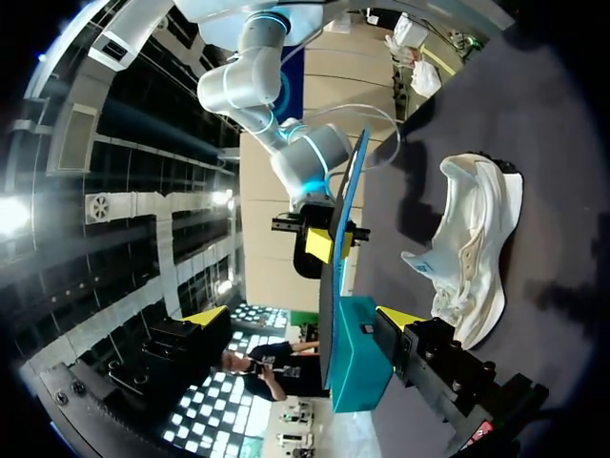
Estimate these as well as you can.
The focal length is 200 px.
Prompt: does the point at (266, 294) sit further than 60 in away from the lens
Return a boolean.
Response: true

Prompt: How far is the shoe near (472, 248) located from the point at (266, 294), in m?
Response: ~2.781 m

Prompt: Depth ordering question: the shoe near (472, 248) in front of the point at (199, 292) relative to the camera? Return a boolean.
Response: true

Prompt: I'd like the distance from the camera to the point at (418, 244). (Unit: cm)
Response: ~44.4 cm

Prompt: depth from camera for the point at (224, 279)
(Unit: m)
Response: ~7.547 m

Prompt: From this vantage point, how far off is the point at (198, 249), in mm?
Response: ~6055 mm

